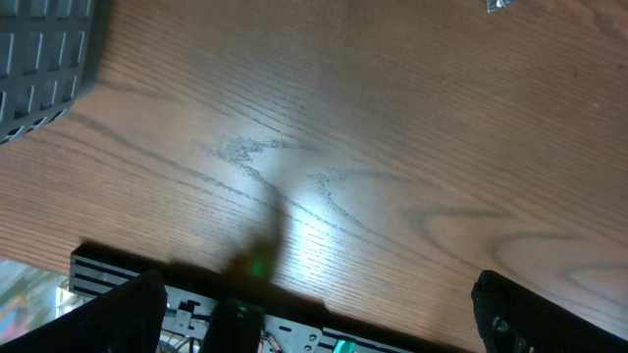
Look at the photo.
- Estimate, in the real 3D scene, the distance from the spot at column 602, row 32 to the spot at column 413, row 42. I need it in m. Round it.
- ~0.16 meters.
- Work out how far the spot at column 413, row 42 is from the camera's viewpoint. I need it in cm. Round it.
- ~28 centimeters.
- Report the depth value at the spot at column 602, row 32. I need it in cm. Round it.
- ~27 centimeters.
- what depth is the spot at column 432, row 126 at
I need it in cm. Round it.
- ~31 centimeters.
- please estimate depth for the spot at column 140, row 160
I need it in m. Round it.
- ~0.33 meters.
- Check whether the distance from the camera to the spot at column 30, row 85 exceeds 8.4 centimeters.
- Yep.
